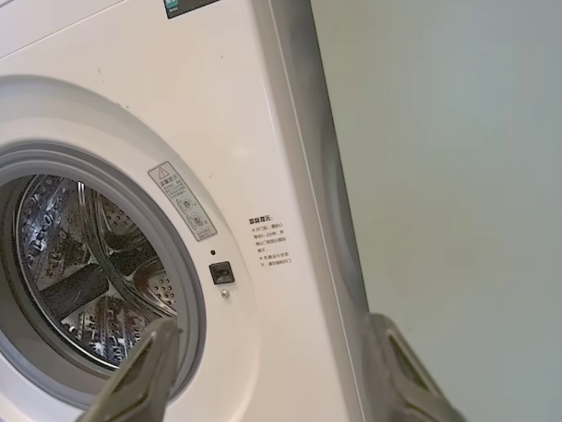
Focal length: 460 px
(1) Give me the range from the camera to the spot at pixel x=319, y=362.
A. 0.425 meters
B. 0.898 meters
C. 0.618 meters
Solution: A.
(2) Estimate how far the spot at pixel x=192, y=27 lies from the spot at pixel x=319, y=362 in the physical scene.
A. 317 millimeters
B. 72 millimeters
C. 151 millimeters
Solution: A.
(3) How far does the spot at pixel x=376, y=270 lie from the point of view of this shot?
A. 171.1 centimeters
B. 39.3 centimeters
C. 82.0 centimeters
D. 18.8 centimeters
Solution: B.
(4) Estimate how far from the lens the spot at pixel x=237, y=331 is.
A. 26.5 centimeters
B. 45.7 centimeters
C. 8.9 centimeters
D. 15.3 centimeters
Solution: B.
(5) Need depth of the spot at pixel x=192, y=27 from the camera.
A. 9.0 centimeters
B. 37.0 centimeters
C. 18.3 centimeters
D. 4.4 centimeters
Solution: B.
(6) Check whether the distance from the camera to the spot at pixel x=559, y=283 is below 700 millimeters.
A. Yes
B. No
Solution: A.
